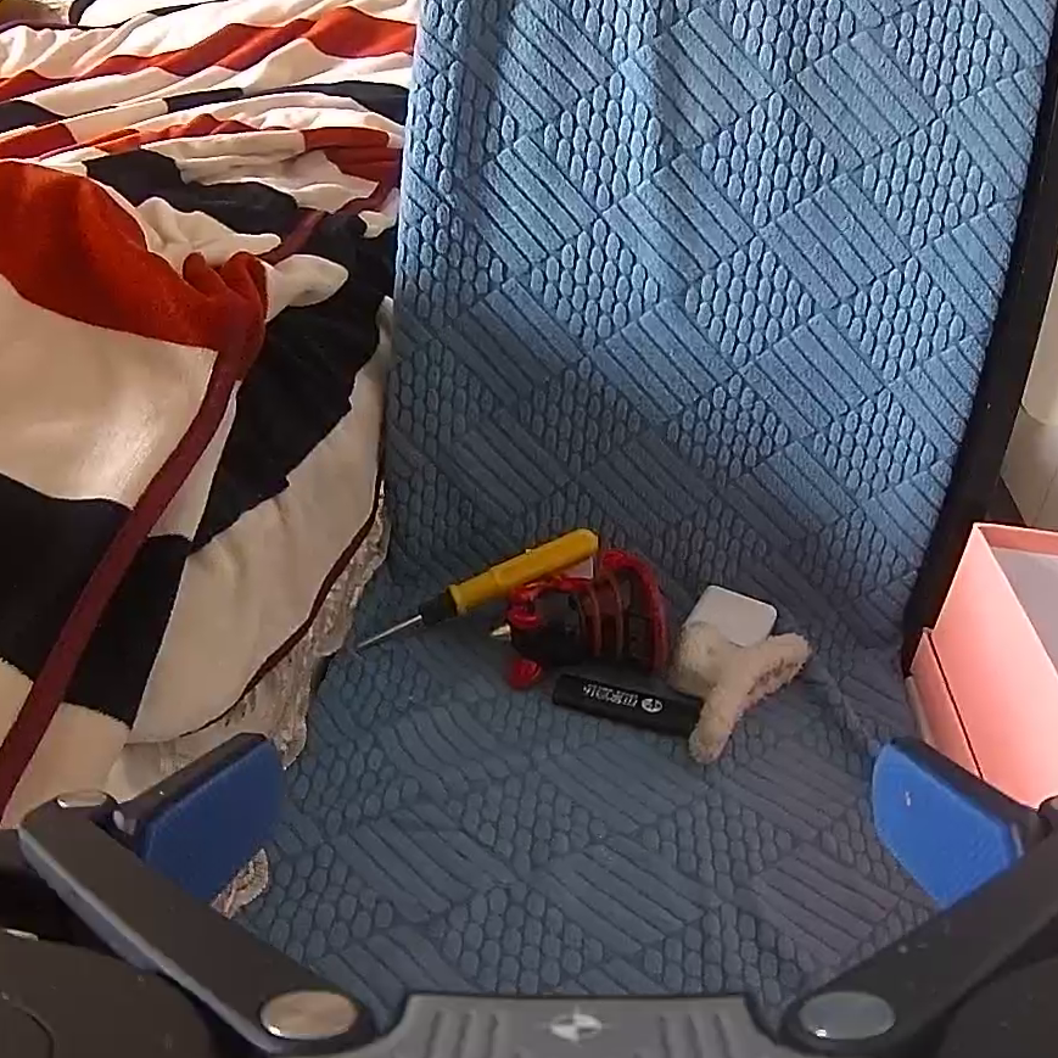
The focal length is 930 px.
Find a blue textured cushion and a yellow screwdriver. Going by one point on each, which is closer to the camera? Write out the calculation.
Blue textured cushion: at (727, 67), depth ~ 41.7 cm
Yellow screwdriver: at (544, 561), depth ~ 54.3 cm
Comparison: 41.7 < 54.3
Closer to the camera: blue textured cushion
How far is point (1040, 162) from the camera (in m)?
0.421
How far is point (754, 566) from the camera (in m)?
0.589
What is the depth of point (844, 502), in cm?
55.6
